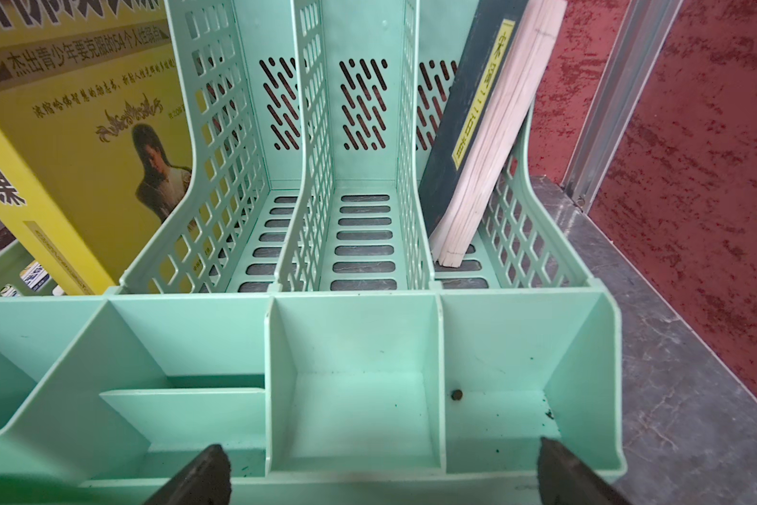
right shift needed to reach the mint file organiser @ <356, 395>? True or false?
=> False
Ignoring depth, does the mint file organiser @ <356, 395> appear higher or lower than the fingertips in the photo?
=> Higher
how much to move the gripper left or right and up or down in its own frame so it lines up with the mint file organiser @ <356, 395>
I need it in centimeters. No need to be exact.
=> 1 cm to the left, 6 cm down
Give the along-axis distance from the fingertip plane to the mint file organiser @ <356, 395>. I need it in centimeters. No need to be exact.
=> About 8 cm
